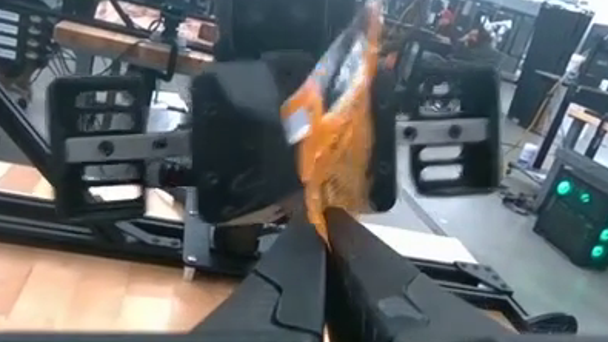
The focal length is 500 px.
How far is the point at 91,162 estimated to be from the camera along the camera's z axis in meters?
0.189

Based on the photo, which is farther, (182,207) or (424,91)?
(182,207)

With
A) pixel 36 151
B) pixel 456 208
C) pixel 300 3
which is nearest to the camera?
pixel 300 3

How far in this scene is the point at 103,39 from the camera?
1.566 metres

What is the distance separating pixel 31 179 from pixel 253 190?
0.562 metres

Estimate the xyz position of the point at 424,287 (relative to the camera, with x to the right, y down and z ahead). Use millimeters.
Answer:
(17, 16, 72)

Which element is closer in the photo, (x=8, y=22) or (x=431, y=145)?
(x=431, y=145)

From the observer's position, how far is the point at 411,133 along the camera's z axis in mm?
213

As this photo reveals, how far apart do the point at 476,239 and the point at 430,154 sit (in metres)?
3.071

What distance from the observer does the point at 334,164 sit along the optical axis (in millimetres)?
122

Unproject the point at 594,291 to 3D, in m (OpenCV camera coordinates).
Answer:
(1.616, 0.670, 2.884)

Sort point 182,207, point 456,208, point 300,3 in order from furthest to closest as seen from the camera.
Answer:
point 456,208 > point 182,207 > point 300,3

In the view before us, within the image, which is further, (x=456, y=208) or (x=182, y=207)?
(x=456, y=208)

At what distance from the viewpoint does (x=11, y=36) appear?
1.603 m

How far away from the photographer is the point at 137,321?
0.467 meters

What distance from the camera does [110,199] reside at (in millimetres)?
200

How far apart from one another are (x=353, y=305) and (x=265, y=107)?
9.7cm

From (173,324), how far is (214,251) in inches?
4.37

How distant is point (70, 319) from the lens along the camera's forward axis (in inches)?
17.39

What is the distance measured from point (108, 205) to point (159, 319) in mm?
313

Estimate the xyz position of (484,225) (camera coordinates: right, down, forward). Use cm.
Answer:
(116.7, 35.2, 333.0)

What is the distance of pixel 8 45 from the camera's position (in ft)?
5.280

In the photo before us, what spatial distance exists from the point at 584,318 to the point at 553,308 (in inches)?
6.26
